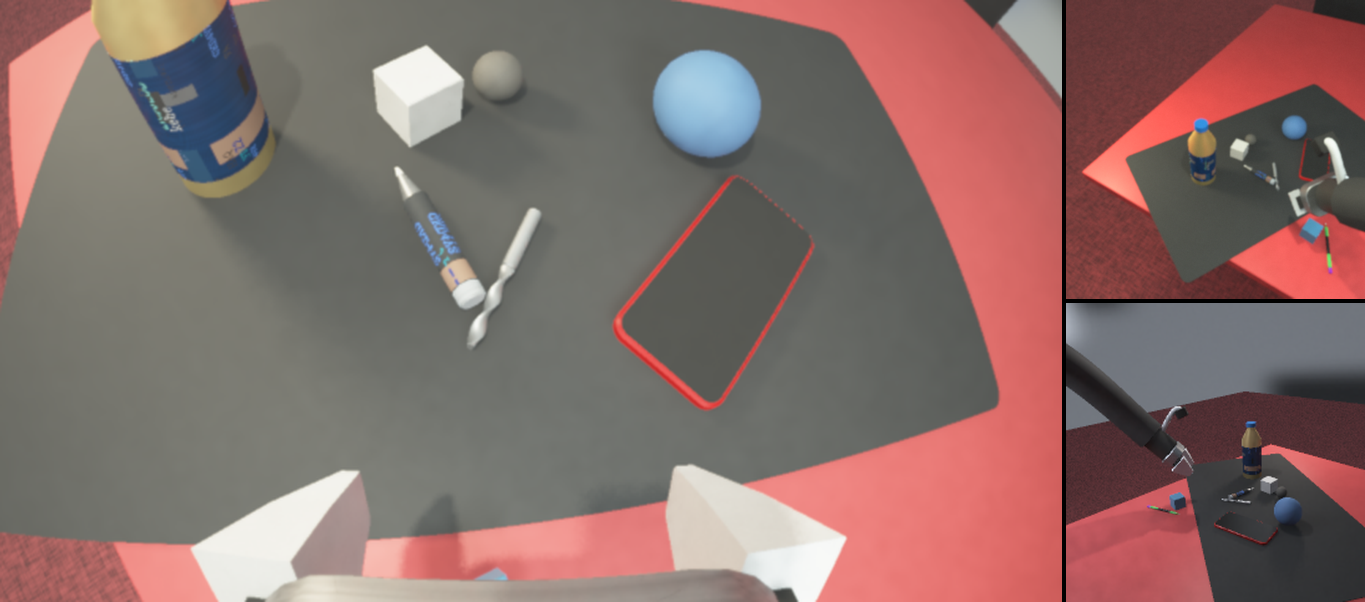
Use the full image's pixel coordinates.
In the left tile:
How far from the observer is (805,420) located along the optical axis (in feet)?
0.893

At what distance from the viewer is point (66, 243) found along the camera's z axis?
0.803 ft

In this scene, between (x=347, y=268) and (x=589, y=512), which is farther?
(x=347, y=268)

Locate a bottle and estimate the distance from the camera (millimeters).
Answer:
(183,64), 186 millimeters

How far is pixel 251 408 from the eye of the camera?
231 millimetres

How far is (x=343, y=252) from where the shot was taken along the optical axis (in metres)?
0.270

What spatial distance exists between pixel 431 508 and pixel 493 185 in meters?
0.174

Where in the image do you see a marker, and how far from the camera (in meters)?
[441,243], 0.264 meters

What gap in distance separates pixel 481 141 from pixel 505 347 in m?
0.127

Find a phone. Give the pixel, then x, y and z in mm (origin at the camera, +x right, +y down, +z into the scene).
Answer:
[714,293], at (100, -5, 284)

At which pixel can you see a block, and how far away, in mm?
(418, 95), 273 mm

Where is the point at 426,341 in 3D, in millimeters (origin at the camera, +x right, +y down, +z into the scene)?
(-50, 19, 258)

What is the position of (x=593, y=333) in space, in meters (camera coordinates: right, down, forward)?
(0.032, 0.017, 0.273)

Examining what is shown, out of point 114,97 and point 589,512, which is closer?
point 589,512

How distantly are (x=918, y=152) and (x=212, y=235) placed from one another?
1.814 feet

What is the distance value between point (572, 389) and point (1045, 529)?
0.419 metres

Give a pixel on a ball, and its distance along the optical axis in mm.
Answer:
(497, 75), 300 mm

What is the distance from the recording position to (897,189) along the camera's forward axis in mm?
364

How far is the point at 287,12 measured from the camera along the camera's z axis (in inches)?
13.36

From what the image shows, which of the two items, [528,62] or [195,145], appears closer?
[195,145]

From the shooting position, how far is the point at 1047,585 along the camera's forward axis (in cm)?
25.0

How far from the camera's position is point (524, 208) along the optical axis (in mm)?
296
